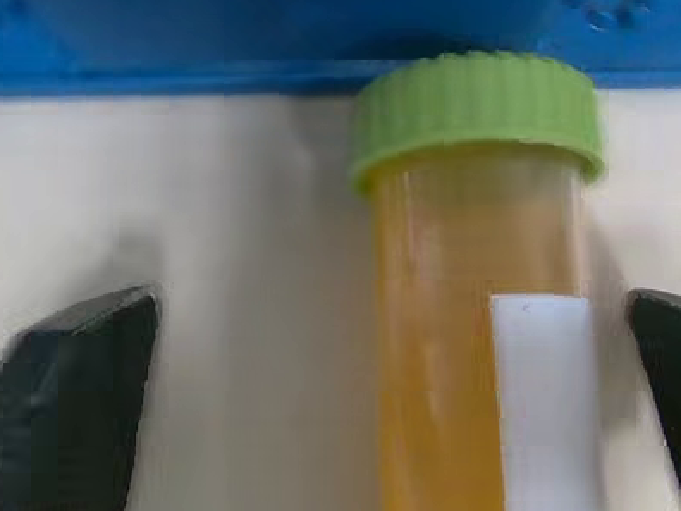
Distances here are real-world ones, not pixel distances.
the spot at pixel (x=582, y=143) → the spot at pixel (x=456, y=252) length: 0.9 in.
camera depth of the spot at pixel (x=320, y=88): 4.3 in.
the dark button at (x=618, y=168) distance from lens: No dark button visible.
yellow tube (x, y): (x=472, y=391)
